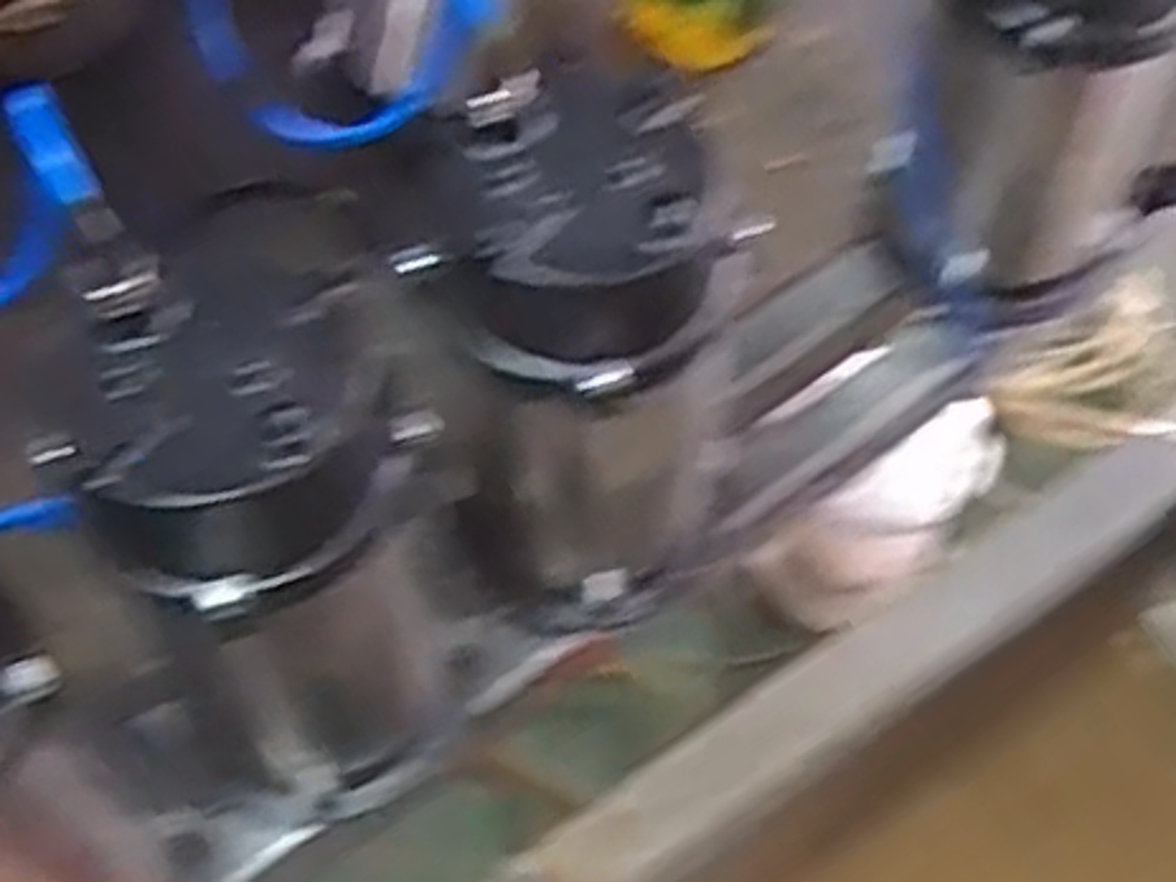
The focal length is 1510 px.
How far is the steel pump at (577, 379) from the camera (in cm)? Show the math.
Opposite edges: (533, 67), (628, 618)
Actual span ≈ 25.0 cm
Span in the image = √((628 − 533)² + (618 − 67)²) = 559 px
Distance from the camera = focal length × actual span / span in the image = 1510 × 25.0 / 559 = 67.5 cm
